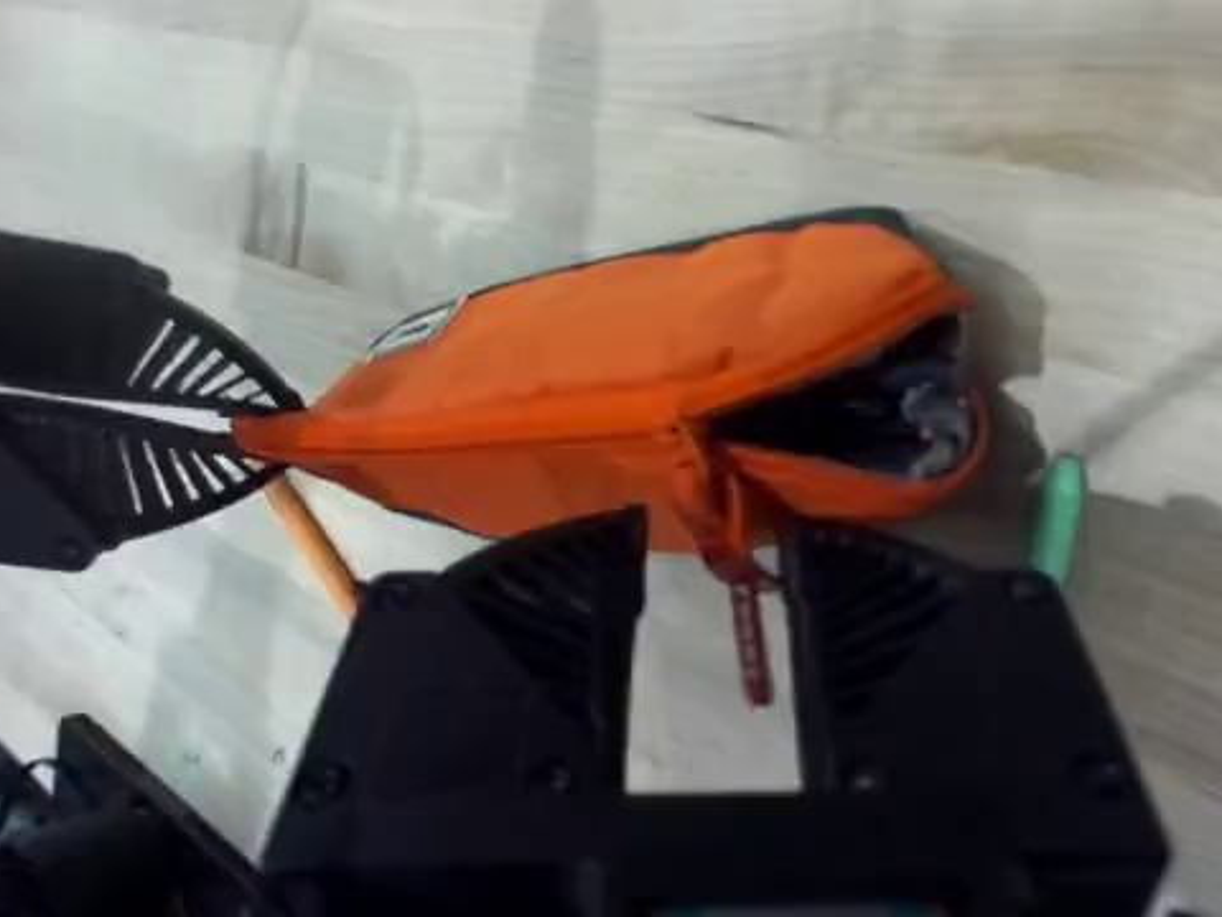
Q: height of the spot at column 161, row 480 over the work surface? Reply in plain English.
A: The spot at column 161, row 480 is 4.4 in above the work surface.
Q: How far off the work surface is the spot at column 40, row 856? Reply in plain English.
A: Relative to the work surface, the height of the spot at column 40, row 856 is 2.5 in.
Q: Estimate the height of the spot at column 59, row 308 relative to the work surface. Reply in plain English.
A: The spot at column 59, row 308 is 5.3 in above the work surface.
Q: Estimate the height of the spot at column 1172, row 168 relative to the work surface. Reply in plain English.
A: Relative to the work surface, the height of the spot at column 1172, row 168 is 0.0 in.
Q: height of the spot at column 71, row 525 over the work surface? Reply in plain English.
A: Relative to the work surface, the height of the spot at column 71, row 525 is 5.3 in.
